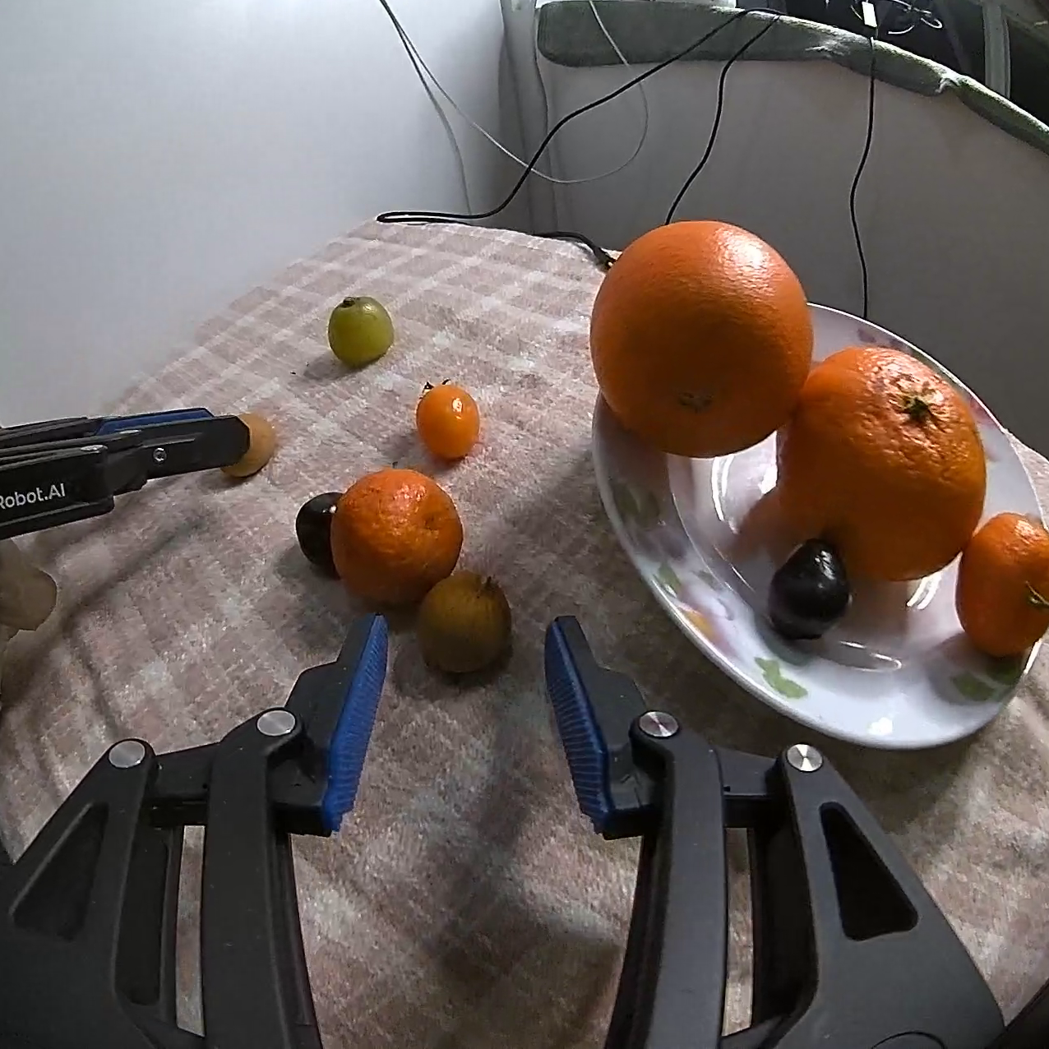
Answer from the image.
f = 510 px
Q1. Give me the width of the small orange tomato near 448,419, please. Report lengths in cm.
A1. Width-wise, the small orange tomato near 448,419 comes in at 2.5 centimeters.

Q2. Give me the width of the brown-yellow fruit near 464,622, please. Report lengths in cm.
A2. Width-wise, the brown-yellow fruit near 464,622 comes in at 2.5 centimeters.

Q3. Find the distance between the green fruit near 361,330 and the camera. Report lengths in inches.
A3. From the viewpoint of this photo, the green fruit near 361,330 is 9.2 inches away.

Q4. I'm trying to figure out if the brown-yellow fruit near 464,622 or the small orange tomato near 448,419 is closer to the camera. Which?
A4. Looking at the brown-yellow fruit near 464,622 and the small orange tomato near 448,419, the camera sits closer to the brown-yellow fruit.

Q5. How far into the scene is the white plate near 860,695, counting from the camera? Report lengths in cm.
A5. The white plate near 860,695 is at a depth of 8.6 centimeters.

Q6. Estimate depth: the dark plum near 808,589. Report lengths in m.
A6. Seen from the camera, the dark plum near 808,589 lies at a depth of 0.101 meters.

